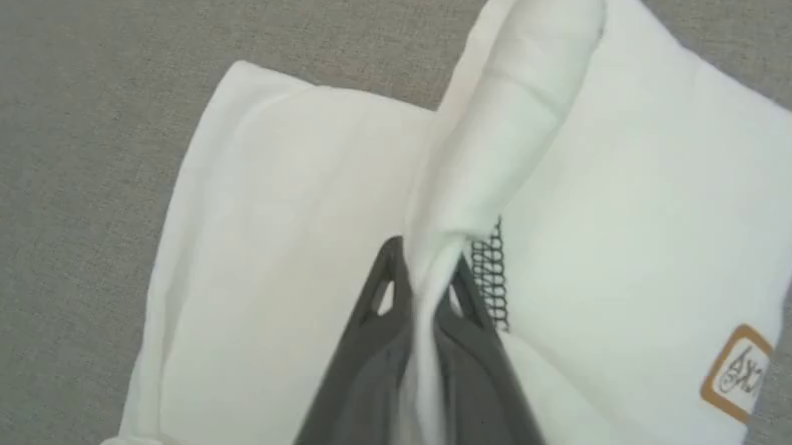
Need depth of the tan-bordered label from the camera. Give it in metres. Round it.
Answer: 0.14
